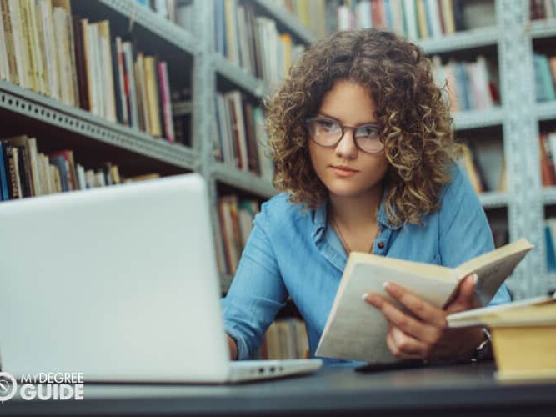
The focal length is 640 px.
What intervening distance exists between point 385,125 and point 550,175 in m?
1.71

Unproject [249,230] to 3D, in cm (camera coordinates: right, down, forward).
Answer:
(-10, 8, 238)

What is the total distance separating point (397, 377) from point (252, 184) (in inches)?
71.1

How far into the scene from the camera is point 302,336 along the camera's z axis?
8.16 feet

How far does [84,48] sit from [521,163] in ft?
6.05

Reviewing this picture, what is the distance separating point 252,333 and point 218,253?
37.7 inches

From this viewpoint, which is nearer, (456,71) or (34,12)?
(34,12)

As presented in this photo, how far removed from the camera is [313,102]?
126 cm

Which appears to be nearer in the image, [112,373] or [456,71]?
[112,373]

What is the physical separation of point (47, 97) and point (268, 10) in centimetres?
146

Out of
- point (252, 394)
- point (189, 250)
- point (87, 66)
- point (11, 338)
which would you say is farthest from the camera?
point (87, 66)

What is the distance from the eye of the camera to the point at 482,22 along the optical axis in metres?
3.05

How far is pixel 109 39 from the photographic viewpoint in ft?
5.67

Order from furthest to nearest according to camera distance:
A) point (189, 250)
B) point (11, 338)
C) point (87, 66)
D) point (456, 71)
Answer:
point (456, 71), point (87, 66), point (11, 338), point (189, 250)

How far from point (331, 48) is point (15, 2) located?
2.27 ft

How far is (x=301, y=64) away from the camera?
4.42 ft

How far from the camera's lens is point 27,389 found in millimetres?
665

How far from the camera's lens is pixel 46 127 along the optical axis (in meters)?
1.55

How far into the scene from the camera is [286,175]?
1373 millimetres

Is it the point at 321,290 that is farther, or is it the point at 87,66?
the point at 87,66

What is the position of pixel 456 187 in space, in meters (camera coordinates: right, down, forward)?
(0.36, -0.04, 1.29)

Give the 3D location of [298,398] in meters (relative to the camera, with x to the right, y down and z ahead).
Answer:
(0.02, 0.14, 0.49)

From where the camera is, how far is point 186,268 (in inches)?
24.2
